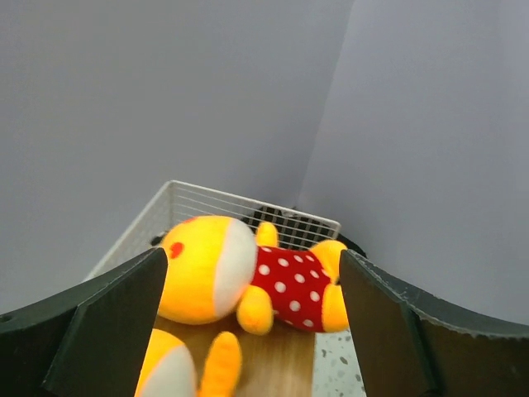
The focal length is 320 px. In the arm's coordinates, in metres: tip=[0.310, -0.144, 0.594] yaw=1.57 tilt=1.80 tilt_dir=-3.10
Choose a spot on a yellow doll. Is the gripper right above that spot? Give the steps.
Yellow doll: at (285, 282)
Where the gripper would land: (229, 373)
Gap right in the picture ~ 0.041 m
Gap up in the picture ~ 0.081 m
Picture right, in the arm's axes = (cos(yaw), sin(yaw)) = (cos(1.57), sin(1.57)) = (0.001, 1.000)
Picture up, in the arm's axes = (-sin(yaw), cos(yaw)) = (-1.000, 0.001)
Move = gap right * picture right + gap up * picture up = 0.041 * (0.001, 1.000) + 0.081 * (-1.000, 0.001) = (-0.081, 0.041) m
Goal = tip + move = (0.310, -0.144) + (-0.081, 0.041) = (0.229, -0.103) m
Distance to move = sqrt((-0.081)**2 + 0.041**2) = 0.091 m
Lined up (within 0.02 m)? 0.091 >= 0.02, so no
